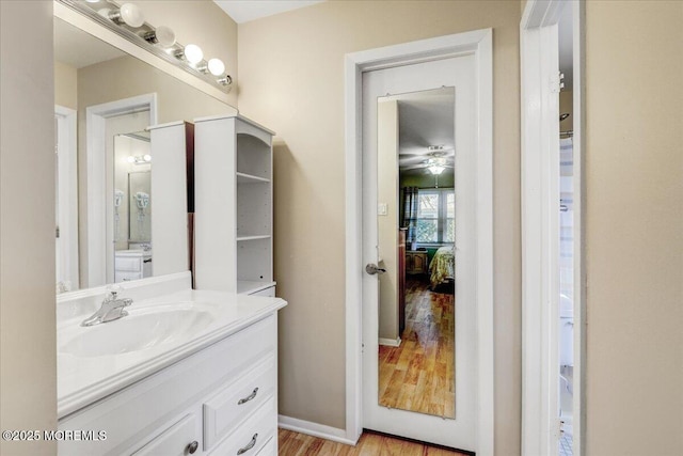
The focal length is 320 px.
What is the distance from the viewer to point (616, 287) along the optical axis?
2.15 ft

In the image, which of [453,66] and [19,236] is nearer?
[19,236]

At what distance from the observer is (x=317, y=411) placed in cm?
185

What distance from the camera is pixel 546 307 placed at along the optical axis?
1.38m

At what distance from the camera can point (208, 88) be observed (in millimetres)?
1815

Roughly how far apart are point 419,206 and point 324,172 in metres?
0.56

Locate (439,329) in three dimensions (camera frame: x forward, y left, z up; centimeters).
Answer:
(175, -53, -55)

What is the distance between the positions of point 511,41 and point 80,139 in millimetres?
1868

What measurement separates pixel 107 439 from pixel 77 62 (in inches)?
49.4

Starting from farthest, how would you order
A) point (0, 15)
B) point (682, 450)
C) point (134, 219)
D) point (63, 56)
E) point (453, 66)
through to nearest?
point (453, 66) → point (134, 219) → point (63, 56) → point (682, 450) → point (0, 15)

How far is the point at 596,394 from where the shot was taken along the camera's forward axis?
717 mm

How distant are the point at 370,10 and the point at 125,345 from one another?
1924 mm

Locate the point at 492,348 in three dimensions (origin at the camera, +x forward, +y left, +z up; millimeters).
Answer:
(1543, -724, -578)

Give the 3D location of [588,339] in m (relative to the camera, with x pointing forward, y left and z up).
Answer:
(0.75, -0.57, -0.26)

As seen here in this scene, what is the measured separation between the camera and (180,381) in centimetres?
86

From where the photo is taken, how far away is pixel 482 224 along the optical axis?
156 cm

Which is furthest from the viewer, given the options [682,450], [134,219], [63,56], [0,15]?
[134,219]

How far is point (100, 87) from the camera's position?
1.24 meters

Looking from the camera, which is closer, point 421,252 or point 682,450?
point 682,450

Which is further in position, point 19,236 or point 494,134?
point 494,134

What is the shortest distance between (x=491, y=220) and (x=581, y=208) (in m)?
0.78

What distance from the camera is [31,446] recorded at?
33 cm

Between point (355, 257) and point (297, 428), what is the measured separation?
1.07m
